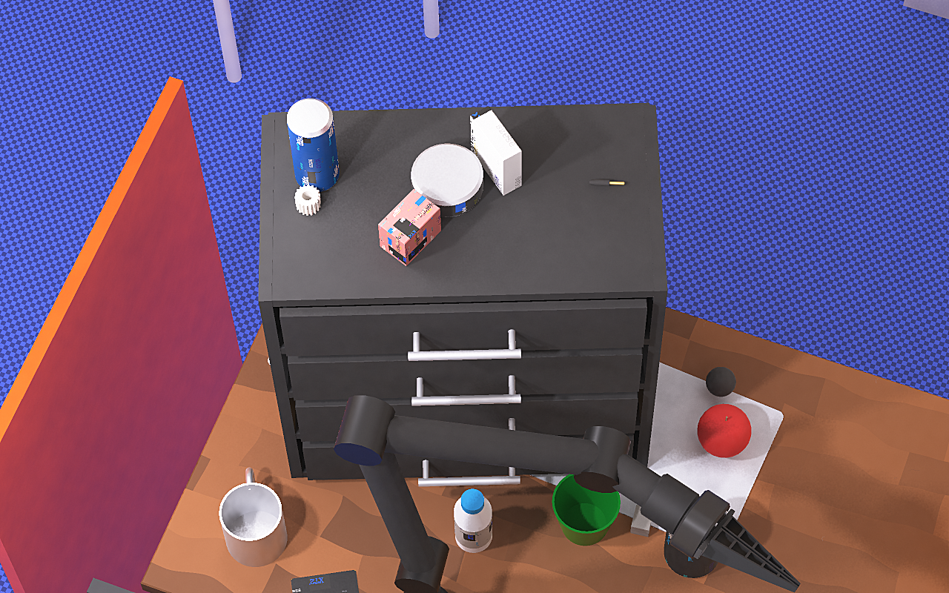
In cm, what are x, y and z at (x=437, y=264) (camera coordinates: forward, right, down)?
(303.5, -4.3, -3.8)

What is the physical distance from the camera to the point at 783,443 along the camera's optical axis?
11.442ft

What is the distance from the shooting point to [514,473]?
3390 mm

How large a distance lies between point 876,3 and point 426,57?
2.807ft

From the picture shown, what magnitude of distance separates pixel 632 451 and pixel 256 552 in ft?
1.662

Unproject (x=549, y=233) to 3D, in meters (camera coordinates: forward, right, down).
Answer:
(3.052, 0.088, -0.074)

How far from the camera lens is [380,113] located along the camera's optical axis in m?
3.131

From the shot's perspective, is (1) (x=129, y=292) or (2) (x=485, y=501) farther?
(1) (x=129, y=292)

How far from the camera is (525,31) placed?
4.876 m

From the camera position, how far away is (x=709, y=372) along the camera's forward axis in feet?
11.488

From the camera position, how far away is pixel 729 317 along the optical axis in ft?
15.068

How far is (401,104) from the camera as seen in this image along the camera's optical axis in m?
4.806

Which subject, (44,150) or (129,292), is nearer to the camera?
(129,292)

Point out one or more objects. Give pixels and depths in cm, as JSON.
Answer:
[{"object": "block", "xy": [640, 523], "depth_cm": 341.0}, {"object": "can", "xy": [313, 144], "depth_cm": 297.9}]

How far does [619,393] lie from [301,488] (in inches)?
19.10

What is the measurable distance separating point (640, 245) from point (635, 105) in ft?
0.632

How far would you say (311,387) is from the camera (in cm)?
319.7

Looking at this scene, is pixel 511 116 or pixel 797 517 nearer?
pixel 511 116
